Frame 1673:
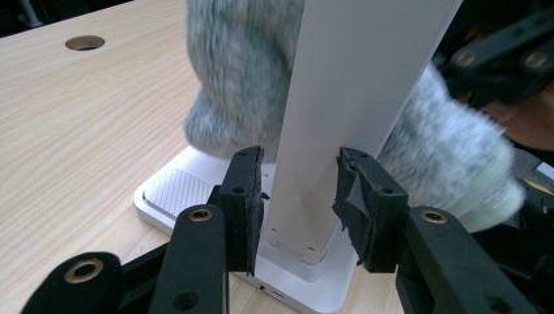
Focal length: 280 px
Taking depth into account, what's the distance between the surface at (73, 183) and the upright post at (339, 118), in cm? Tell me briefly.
Around 23.8 cm.
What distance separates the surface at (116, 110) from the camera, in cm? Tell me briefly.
The surface at (116, 110) sits about 30.6 cm away.
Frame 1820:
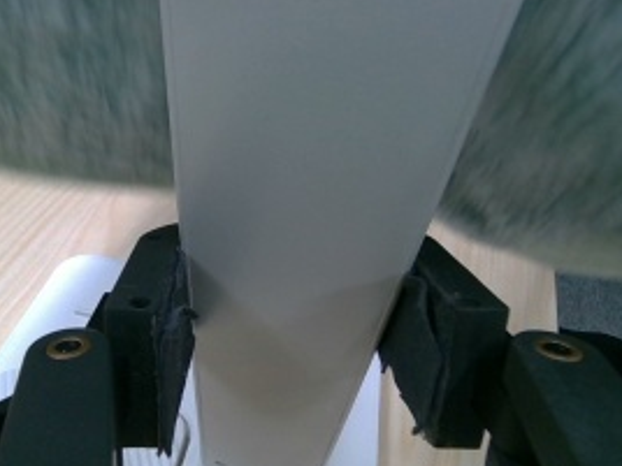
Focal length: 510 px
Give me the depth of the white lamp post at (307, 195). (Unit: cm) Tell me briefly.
That's 7.6 cm.
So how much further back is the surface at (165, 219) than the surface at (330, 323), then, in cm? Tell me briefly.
20.7 cm.
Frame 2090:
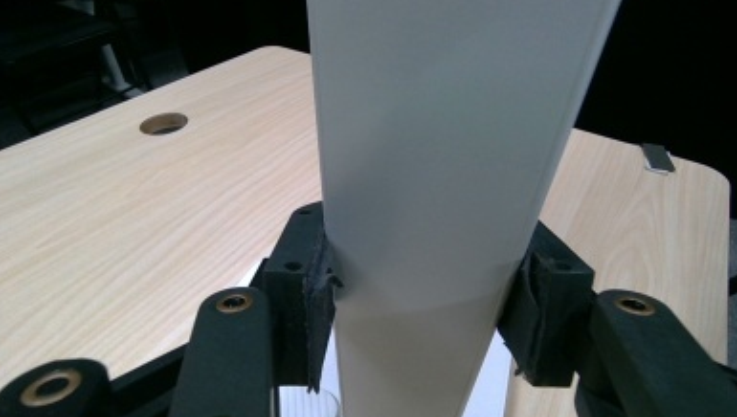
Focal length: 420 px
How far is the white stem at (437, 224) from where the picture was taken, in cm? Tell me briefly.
Around 7.7 cm.
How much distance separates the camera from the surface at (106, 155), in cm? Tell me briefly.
The surface at (106, 155) sits about 40.4 cm away.
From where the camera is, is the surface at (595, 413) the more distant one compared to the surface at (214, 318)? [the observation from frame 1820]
no
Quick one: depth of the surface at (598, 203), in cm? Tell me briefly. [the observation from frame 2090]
The surface at (598, 203) sits about 34.8 cm away.
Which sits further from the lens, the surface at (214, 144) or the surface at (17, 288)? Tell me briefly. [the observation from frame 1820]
The surface at (17, 288) is further away.
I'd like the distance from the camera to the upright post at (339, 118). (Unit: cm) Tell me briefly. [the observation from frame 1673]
Looks like 9.8 cm.
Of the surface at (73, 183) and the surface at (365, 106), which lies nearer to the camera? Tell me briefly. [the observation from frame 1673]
The closer one is the surface at (365, 106).
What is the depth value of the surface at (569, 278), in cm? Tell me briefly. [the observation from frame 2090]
Roughly 7.2 cm.
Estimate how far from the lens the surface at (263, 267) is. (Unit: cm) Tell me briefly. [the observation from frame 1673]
It's about 19.4 cm away.
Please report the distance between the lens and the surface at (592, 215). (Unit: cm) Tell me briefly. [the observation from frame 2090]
It's 33.8 cm away.
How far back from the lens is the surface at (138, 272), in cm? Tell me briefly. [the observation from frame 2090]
About 29.1 cm from the camera.
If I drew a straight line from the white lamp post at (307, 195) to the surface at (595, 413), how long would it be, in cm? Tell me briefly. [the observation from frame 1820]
4.4 cm or so.
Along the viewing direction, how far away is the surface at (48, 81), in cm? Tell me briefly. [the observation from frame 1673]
I'd estimate 32.6 cm.
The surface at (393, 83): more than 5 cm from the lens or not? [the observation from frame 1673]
yes
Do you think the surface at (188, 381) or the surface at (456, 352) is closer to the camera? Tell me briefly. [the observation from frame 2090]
It looks like the surface at (188, 381) is nearer.
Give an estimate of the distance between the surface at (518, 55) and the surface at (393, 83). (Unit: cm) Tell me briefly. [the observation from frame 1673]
Somewhere around 6.9 cm.
